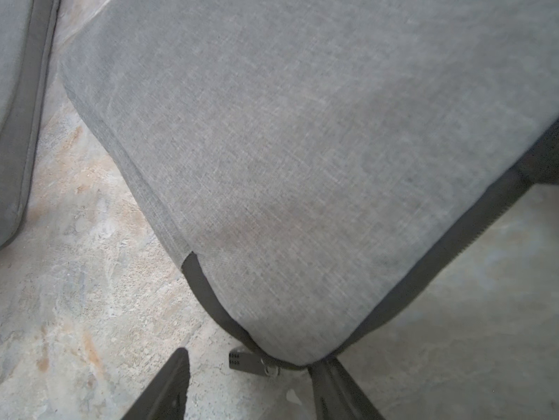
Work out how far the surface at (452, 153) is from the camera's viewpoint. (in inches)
3.5 inches
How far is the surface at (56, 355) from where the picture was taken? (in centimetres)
14.5 centimetres
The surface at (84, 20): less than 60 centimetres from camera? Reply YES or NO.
YES
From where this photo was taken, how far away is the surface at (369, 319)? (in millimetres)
94 millimetres
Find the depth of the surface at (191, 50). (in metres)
0.139 metres
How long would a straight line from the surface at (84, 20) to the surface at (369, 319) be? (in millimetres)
437 millimetres
